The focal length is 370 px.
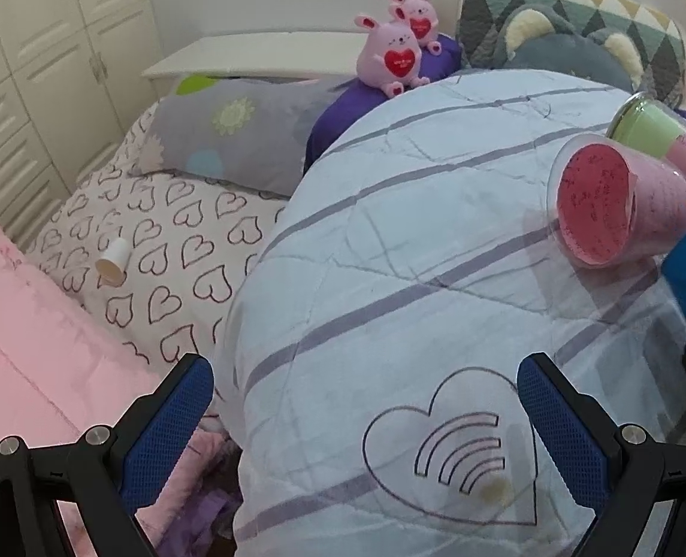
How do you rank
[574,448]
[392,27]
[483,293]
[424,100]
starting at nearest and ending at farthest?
[574,448] < [483,293] < [424,100] < [392,27]

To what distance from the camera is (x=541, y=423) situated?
90 mm

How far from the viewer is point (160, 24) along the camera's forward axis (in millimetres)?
1323

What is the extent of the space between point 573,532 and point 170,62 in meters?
1.589

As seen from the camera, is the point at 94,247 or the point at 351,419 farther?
the point at 94,247

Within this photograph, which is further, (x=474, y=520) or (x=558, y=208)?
(x=558, y=208)

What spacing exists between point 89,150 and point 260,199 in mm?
1103

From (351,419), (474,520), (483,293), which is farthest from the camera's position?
(483,293)

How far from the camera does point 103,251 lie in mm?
805

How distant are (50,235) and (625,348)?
4.201 ft

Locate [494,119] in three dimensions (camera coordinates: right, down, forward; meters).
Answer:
(0.118, -0.123, 0.252)

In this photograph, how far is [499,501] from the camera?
10.6 cm

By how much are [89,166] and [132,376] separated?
1409 millimetres

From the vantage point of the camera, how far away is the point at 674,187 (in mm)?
125

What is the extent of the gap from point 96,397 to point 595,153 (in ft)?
1.756

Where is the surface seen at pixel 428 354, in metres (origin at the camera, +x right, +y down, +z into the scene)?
(0.034, 0.031, 0.144)

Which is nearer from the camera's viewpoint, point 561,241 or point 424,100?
point 561,241

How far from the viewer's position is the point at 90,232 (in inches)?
33.56

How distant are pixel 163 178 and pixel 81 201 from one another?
1.015 ft

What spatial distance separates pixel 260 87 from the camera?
898mm

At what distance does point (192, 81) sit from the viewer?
0.979 meters

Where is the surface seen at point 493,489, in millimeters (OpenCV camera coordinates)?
(52, 77, 109)

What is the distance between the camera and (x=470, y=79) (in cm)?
29.9
